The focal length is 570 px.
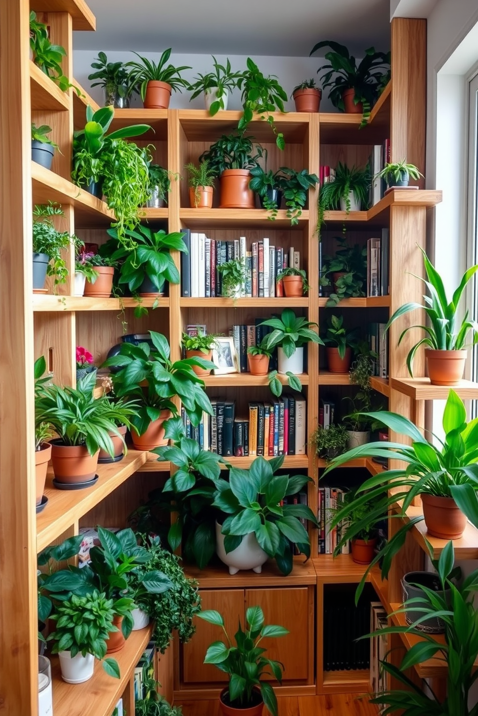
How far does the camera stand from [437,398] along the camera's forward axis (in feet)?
6.08

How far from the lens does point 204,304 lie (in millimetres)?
2650

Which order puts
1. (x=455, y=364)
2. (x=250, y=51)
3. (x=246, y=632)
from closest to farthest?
(x=455, y=364) → (x=246, y=632) → (x=250, y=51)

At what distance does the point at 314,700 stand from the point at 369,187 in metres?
2.33

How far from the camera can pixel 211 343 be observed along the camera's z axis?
2.71m

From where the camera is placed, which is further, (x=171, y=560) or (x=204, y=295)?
(x=204, y=295)

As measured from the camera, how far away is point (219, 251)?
2.74m

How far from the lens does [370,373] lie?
2658 millimetres

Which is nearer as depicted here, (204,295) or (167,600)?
(167,600)

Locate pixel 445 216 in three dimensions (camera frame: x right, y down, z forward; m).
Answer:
(0.80, -0.54, 2.21)

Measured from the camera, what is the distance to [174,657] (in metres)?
2.54

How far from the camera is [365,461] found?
8.51 feet

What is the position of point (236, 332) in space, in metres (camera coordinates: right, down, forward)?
(-0.01, -0.13, 2.82)

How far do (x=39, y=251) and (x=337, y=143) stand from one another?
182 cm

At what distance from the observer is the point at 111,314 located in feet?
9.78

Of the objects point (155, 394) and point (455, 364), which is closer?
point (455, 364)

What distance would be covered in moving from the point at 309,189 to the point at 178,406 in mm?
1178

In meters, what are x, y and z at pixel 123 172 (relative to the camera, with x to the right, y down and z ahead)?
(-0.43, -0.69, 2.13)

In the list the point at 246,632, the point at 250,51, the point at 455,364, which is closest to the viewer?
the point at 455,364

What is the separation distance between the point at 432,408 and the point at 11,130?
68.4 inches

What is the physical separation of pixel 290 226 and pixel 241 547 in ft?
5.05

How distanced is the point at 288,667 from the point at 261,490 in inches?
32.4

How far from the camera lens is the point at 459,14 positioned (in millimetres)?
1941
